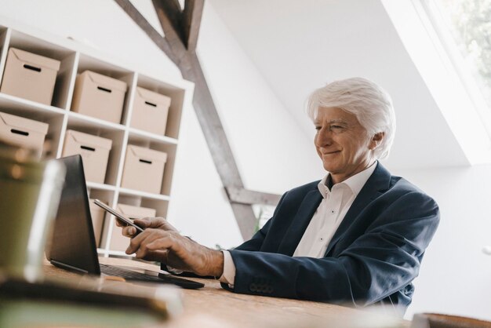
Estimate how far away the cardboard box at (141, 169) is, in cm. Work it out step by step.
Endpoints: (148, 147), (140, 190)
Actual size ≈ 27.6 cm
Size in the image = √((148 − 140)² + (190 − 147)²) = 44 px
Focal length ≈ 530 px
Depth = focal length × actual size / size in the image = 530 × 27.6 / 44 = 332.5 cm
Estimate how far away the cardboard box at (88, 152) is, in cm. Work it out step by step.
Endpoints: (62, 151), (108, 160)
Actual size ≈ 27.9 cm
Size in the image = √((108 − 62)² + (160 − 151)²) = 47 px
Depth = focal length × actual size / size in the image = 530 × 27.9 / 47 = 314.6 cm
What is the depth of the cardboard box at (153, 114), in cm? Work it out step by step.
Endpoints: (153, 91), (146, 131)
Actual size ≈ 26.3 cm
Size in the image = √((153 − 146)² + (131 − 91)²) = 41 px
Depth = focal length × actual size / size in the image = 530 × 26.3 / 41 = 340.0 cm
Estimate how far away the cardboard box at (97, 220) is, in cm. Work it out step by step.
Endpoints: (92, 198), (99, 247)
Actual size ≈ 29.6 cm
Size in the image = √((99 − 92)² + (247 − 198)²) = 49 px
Depth = focal length × actual size / size in the image = 530 × 29.6 / 49 = 320.2 cm
